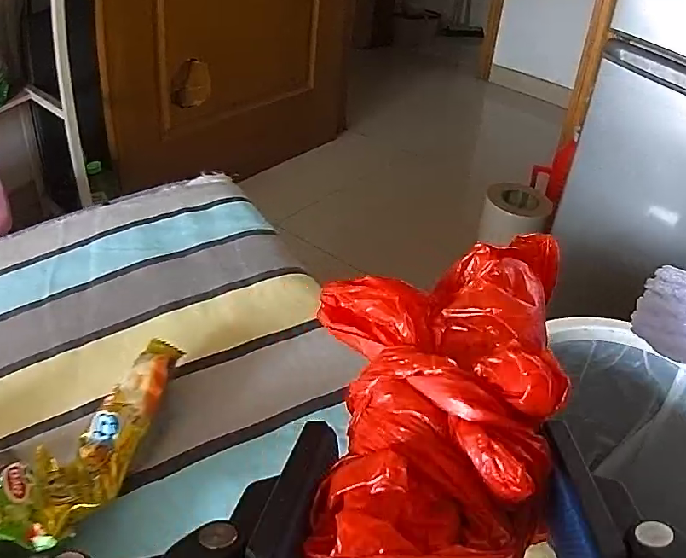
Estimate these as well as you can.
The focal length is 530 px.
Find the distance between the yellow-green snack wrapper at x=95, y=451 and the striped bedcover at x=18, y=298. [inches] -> 6.4in.
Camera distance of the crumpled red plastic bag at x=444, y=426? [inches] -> 3.7in.
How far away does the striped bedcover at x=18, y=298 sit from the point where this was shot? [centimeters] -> 30.5cm.
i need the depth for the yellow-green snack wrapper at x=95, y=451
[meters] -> 0.202m.
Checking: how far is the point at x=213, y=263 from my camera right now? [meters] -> 0.337m.
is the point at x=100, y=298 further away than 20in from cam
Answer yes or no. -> No.
